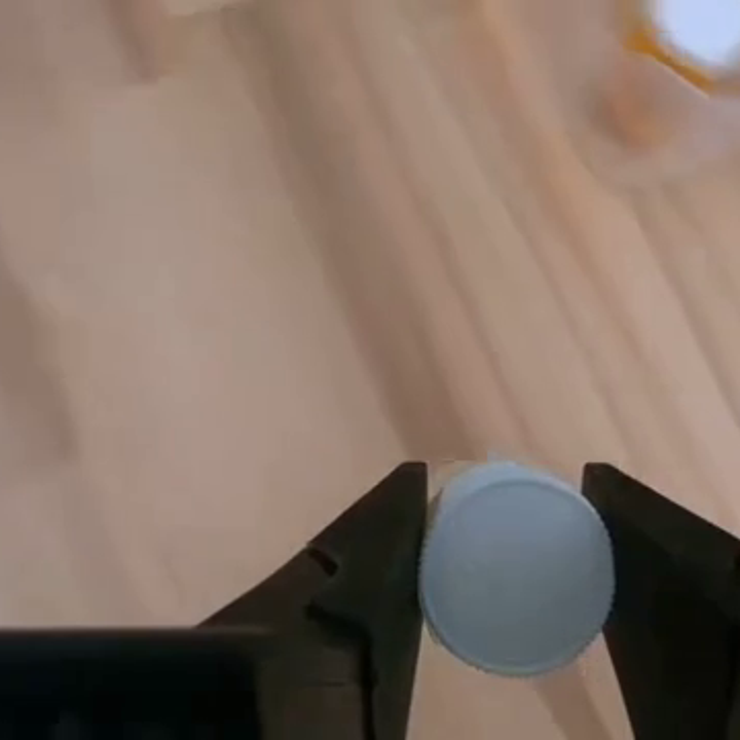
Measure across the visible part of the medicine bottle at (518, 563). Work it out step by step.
Real size ≈ 2.6 cm
Edge pixels: (497, 673), (538, 469)
Size in the image = √((538 - 497)² + (673 - 469)²) = 208 px
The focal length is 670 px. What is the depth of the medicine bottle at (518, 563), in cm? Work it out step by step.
Distance from the camera = focal length × real size / size in the image = 670 × 2.6 / 208 = 8.4 cm
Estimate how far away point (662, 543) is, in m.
0.077
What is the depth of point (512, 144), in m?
0.306
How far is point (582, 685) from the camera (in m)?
0.265
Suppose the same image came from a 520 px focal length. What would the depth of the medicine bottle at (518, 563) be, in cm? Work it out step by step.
Distance from the camera = focal length × real size / size in the image = 520 × 2.6 / 208 = 6.5 cm
